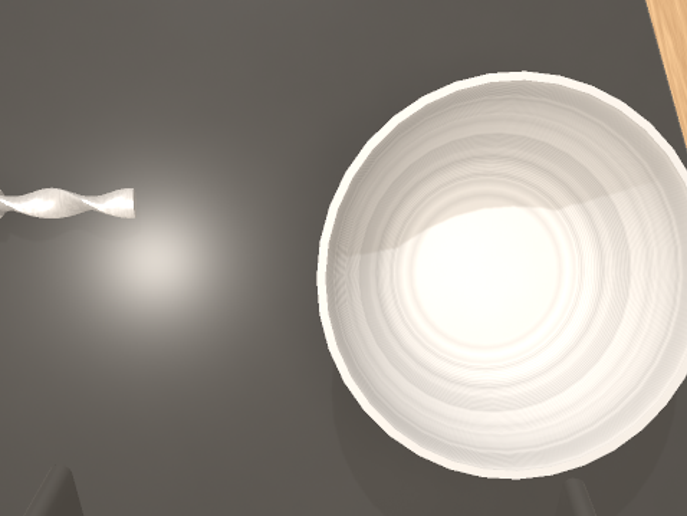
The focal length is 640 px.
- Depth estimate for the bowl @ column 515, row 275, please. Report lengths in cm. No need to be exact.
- around 27 cm
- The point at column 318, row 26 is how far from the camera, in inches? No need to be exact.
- around 10 in
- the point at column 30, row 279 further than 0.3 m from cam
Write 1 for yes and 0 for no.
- 0
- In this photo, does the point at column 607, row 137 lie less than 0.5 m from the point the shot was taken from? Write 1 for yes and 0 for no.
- 1
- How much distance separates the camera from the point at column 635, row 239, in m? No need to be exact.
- around 0.25 m
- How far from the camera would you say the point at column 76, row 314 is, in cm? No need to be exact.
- around 26 cm
